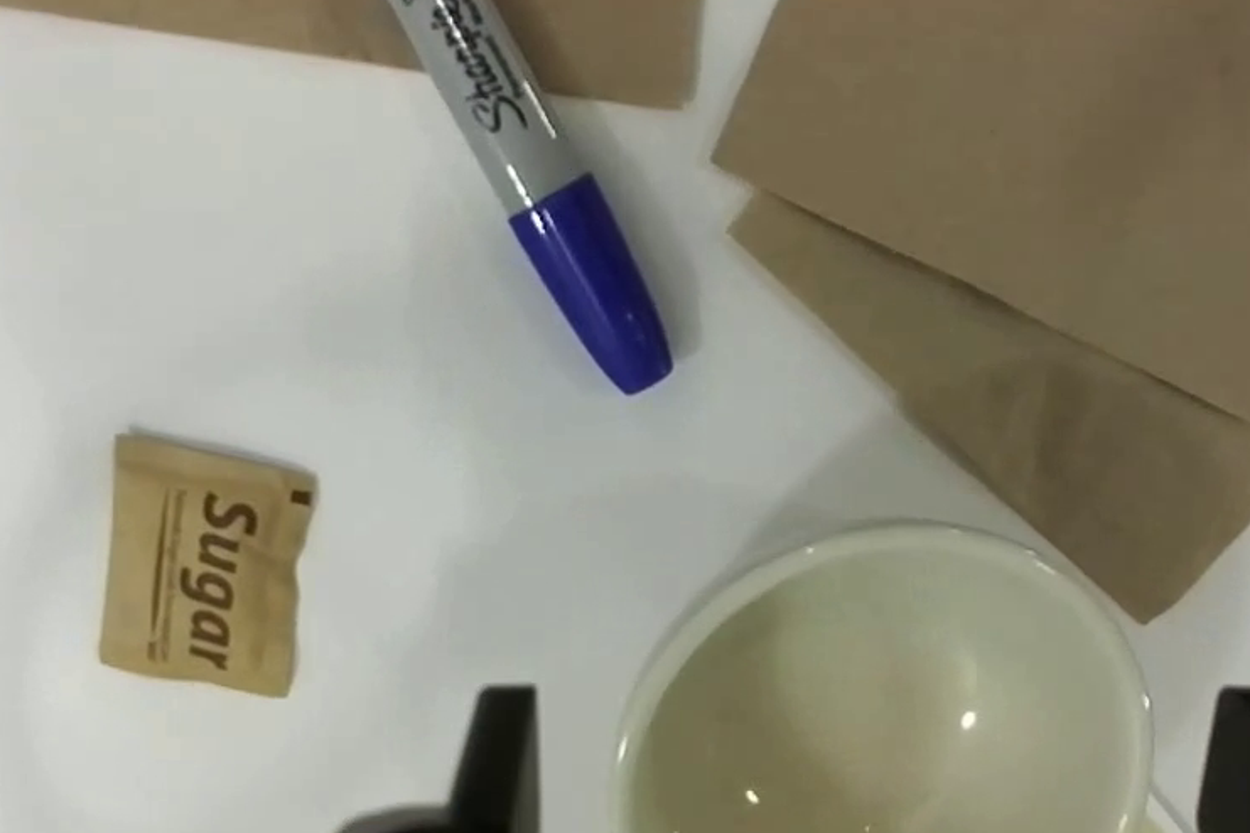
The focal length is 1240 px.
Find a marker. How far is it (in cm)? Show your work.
Position in the image: (547, 189)
Opposite edges: (498, 193), (574, 152)
Size in pixels = √((574 - 498)² + (193 - 152)²) = 86 px
Physical size ≈ 2.0 cm
Distance from the camera = focal length × physical size / size in pixels = 1240 × 2.0 / 86 = 28.8 cm
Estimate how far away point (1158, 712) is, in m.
0.38
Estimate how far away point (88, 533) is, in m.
0.32
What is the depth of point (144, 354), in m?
0.30
